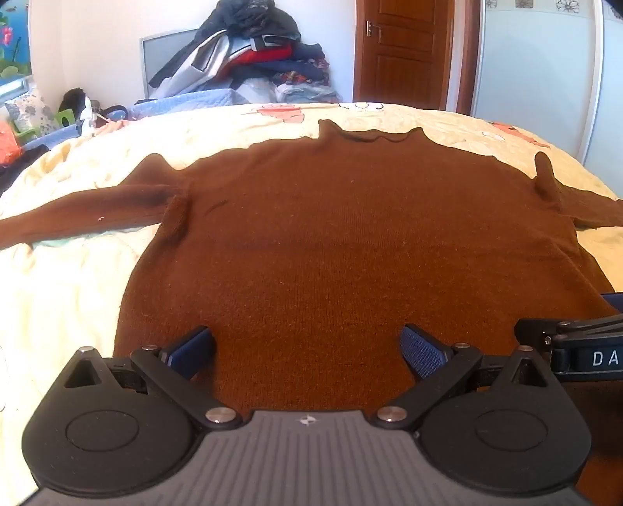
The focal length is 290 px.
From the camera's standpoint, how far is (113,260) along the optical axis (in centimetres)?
18.9

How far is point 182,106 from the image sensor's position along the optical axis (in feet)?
2.45

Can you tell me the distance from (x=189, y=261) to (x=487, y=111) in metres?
1.52

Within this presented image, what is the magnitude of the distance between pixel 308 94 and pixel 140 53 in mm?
1530

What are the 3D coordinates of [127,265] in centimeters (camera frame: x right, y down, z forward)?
(-13.2, 0.4, 18.5)

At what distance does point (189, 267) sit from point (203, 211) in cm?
5.7

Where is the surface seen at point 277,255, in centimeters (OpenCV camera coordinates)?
(-1.8, -0.3, 17.6)

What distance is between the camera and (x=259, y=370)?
0.12 meters

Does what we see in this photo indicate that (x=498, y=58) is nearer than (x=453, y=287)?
No

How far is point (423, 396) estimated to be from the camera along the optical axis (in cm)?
6.4

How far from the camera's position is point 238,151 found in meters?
0.29

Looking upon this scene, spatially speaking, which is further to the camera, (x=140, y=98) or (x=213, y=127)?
(x=140, y=98)

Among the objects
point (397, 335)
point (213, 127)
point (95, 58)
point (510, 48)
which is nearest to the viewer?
point (397, 335)

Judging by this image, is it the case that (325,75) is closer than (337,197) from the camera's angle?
No

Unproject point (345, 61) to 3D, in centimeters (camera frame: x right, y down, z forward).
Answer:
(30.7, -160.1, 194.3)

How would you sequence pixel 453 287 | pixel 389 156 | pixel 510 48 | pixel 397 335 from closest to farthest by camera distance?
1. pixel 397 335
2. pixel 453 287
3. pixel 389 156
4. pixel 510 48

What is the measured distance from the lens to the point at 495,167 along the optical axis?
1.019ft

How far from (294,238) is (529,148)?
1.935 feet

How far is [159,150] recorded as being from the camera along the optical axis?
36.7cm

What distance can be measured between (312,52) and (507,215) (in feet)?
6.78

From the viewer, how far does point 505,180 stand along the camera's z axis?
283 mm

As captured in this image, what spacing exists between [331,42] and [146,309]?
8.012 feet

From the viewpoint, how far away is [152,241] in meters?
0.17
